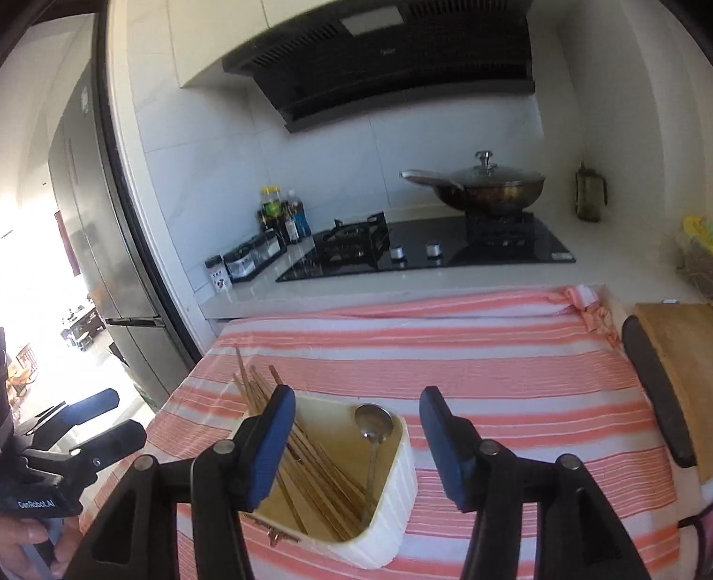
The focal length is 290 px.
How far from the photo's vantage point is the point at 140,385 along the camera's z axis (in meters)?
1.410

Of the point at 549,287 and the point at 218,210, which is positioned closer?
the point at 549,287

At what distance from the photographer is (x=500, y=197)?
0.576m

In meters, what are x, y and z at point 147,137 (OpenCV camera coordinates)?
(-0.596, -0.457, 0.585)

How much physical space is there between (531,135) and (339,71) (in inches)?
26.57

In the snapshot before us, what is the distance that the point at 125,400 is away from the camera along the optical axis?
188.8 cm

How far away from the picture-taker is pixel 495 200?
583mm

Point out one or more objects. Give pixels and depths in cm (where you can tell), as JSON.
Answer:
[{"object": "wooden cutting board", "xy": [689, 365]}, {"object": "holder", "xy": [393, 506], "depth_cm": 17.2}, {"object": "spoon", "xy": [374, 421], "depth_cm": 22.8}, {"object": "chopsticks", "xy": [313, 464], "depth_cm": 23.7}]

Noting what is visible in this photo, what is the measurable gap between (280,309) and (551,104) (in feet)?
3.656

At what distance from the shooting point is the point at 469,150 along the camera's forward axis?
2.885 ft

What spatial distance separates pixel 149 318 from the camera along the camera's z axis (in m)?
0.850

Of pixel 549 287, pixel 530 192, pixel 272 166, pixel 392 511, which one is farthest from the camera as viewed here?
pixel 272 166

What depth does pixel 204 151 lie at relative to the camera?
2.636ft

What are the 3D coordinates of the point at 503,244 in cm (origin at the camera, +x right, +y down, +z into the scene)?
(36.2, -11.8, 64.3)

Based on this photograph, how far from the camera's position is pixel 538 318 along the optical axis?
0.446m

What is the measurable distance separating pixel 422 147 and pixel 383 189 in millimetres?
221

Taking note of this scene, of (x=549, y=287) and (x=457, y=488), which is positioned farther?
(x=549, y=287)

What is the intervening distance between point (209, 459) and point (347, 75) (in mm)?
1002
